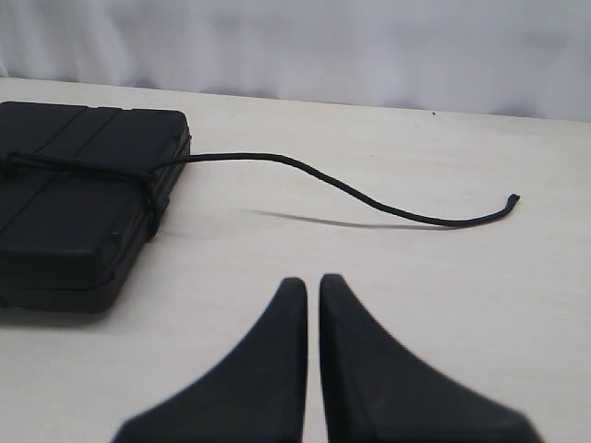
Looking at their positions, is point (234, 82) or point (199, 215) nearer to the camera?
point (199, 215)

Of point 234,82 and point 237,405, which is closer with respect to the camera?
point 237,405

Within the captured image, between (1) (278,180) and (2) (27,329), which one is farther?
(1) (278,180)

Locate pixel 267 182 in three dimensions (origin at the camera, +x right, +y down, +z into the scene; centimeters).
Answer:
(-3.1, -2.4, 51.5)

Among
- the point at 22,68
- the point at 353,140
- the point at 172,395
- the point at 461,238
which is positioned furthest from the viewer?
the point at 22,68

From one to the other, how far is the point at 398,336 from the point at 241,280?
133mm

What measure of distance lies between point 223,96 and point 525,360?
0.564 metres

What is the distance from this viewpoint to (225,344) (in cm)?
32.8

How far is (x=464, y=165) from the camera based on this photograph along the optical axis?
1.858ft

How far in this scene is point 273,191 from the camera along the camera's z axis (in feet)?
1.636

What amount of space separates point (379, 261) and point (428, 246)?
0.180ft

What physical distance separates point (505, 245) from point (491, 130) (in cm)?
27.9

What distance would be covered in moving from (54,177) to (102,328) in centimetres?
13.9

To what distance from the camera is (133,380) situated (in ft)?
0.992

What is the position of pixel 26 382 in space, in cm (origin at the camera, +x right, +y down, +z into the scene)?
(-17.4, 11.6, 29.7)

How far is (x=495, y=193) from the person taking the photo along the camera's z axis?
0.516m

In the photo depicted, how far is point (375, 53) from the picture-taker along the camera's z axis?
67.6 cm

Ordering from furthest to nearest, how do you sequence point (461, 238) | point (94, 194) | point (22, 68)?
point (22, 68) > point (461, 238) > point (94, 194)

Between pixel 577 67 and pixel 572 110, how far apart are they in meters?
0.065

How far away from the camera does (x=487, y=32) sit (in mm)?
645

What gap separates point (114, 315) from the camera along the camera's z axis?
0.347m

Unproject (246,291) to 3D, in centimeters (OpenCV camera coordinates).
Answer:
(-3.9, 7.2, 37.3)

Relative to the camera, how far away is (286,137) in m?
0.611
